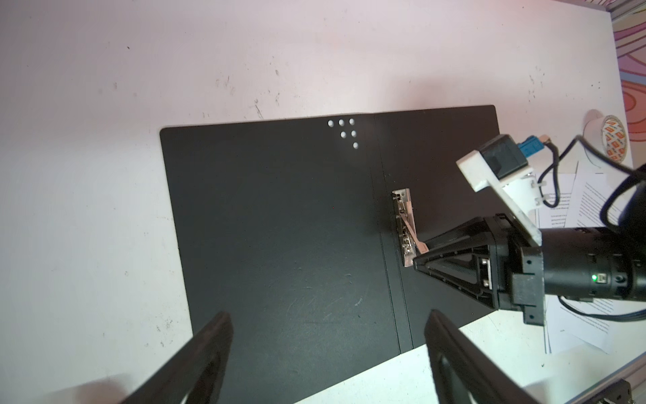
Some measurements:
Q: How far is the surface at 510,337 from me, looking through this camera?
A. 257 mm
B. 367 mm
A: B
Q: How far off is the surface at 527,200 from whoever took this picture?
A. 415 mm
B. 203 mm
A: B
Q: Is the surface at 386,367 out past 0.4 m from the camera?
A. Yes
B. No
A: B
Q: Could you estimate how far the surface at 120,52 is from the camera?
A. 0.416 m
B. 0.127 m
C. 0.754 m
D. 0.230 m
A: D
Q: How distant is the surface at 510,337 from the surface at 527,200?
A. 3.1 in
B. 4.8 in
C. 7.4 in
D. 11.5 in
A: D
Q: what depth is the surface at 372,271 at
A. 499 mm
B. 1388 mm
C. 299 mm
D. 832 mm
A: C
